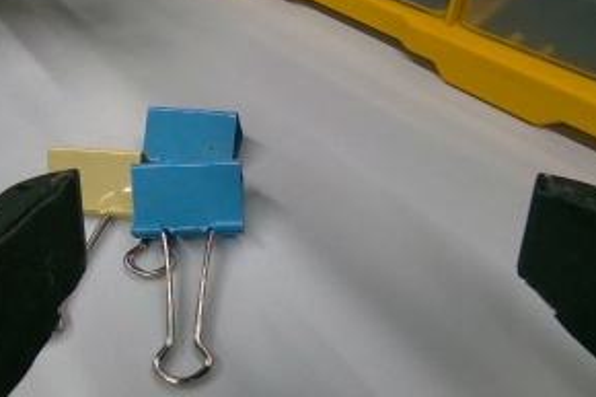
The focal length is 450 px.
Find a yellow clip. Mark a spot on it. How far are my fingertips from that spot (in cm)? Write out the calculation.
Where the fingertips would meet: at (291, 176), depth ~ 11.2 cm
Yellow clip: at (91, 175), depth ~ 18.2 cm
Ahead = object depth - fingertip depth = 18.2 - 11.2 = 7.0 cm
Right of the fingertips ~ -7.6 cm
Down from the fingertips ~ 0.4 cm
Distance = sqrt(ahead**2 + right**2 + down**2) = sqrt(7.0**2 + (-7.6)**2 + 0.4**2) = 10.3 cm
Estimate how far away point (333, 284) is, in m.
0.158
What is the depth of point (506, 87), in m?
0.204
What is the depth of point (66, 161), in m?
0.184
